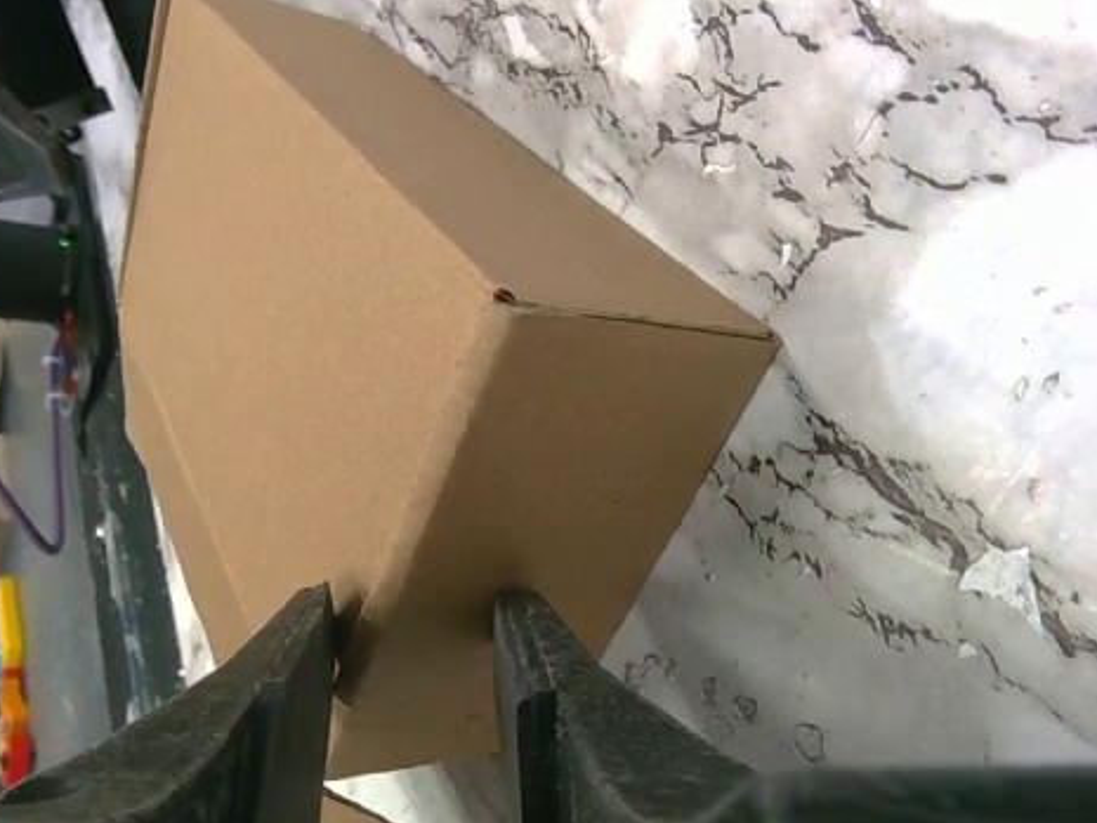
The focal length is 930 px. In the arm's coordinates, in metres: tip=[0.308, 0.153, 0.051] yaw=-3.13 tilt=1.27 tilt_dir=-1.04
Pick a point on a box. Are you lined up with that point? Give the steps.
Box: at (425, 387)
Where the gripper would land if lowered vertically: (417, 606)
Error right in the picture ≈ 0.023 m
Error up in the picture ≈ 0.030 m
Picture right, in the arm's axes = (cos(yaw), sin(yaw)) = (cos(-3.13), sin(-3.13)) = (-1.000, -0.012)
Picture up, in the arm's axes = (-sin(yaw), cos(yaw)) = (0.012, -1.000)
Move = error right × picture right + error up × picture up = 0.023 × (-1.000, -0.012) + 0.030 × (0.012, -1.000) = (-0.023, -0.030) m
Target = tip + move = (0.308, 0.153) + (-0.023, -0.030) = (0.285, 0.123) m
Length of the move = √((-0.023)² + (-0.030)²) = 0.038 m
Lined up (within 0.02 m)? 0.038 ≥ 0.02, so no
